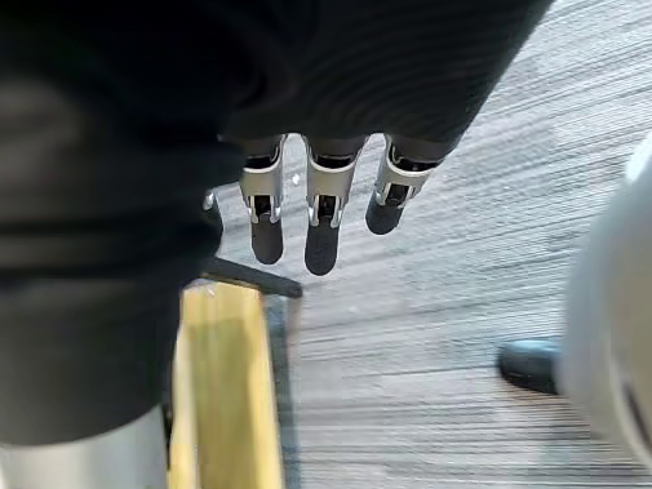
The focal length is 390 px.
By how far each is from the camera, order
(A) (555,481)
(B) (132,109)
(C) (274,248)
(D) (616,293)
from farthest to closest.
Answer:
(A) (555,481) > (D) (616,293) > (C) (274,248) > (B) (132,109)

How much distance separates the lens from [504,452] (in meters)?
0.520

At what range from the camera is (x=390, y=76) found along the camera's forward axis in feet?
0.219

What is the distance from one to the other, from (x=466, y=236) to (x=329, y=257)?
0.465 meters

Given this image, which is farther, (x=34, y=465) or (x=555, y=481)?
(x=555, y=481)

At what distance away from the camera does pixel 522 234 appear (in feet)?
1.838

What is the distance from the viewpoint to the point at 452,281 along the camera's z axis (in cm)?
58.3

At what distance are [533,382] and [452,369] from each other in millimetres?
98

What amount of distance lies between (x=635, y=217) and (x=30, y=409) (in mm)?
215

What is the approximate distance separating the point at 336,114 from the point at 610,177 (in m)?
0.583

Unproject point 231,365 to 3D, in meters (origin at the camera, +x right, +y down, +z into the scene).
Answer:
(-0.140, 0.181, 0.561)

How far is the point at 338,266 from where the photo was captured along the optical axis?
0.656 metres

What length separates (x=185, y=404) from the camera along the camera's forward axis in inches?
15.94

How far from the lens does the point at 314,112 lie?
0.074 meters

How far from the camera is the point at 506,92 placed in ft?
1.978

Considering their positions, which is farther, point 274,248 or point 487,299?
point 487,299

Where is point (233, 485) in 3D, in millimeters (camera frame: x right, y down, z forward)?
(-131, 343, 524)

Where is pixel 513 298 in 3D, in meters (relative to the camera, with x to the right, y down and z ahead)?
(0.250, 0.074, 0.550)

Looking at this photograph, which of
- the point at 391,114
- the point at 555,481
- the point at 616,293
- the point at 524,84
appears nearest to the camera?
the point at 391,114

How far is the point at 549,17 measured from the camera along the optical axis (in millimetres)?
597

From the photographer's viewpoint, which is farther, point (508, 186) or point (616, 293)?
point (508, 186)

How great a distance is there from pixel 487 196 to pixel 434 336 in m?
0.213

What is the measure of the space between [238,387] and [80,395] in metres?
0.548
